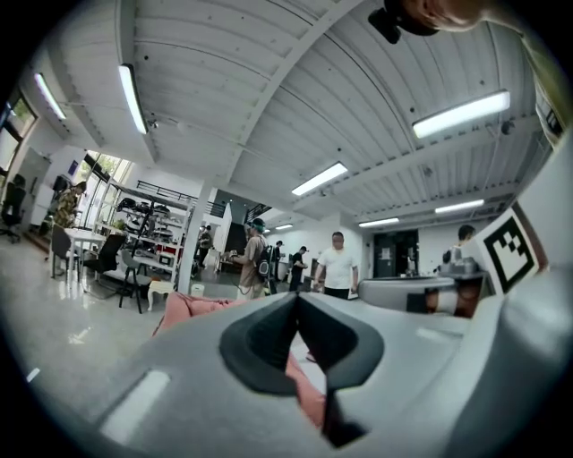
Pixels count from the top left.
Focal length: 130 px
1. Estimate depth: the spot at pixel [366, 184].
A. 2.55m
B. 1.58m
A
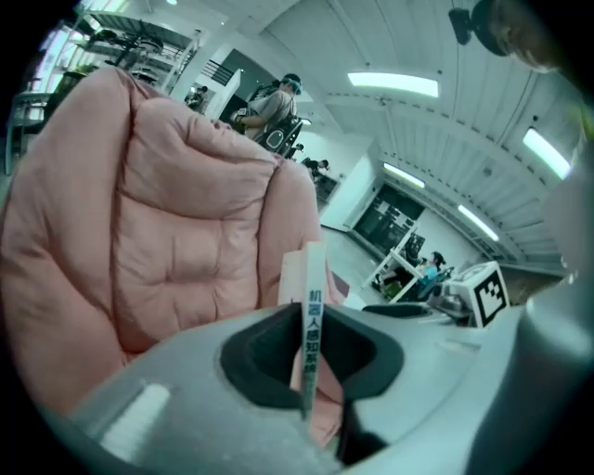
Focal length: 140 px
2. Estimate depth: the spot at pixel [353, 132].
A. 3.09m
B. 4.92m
A
